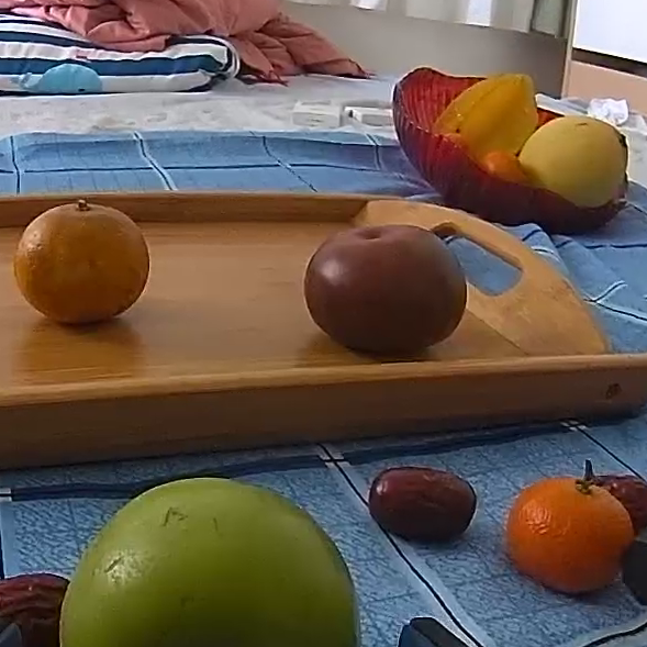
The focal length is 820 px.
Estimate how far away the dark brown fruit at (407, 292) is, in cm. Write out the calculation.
Actual size ~ 6.7 cm
Edge pixels: (303, 292), (467, 292)
Size in pixels = 467 - 303 = 164 px
Distance = focal length * actual size / size in pixels = 820 * 6.7 / 164 = 33.5 cm
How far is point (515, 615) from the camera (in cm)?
20.4
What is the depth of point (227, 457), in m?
0.265
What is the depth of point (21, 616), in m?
0.168
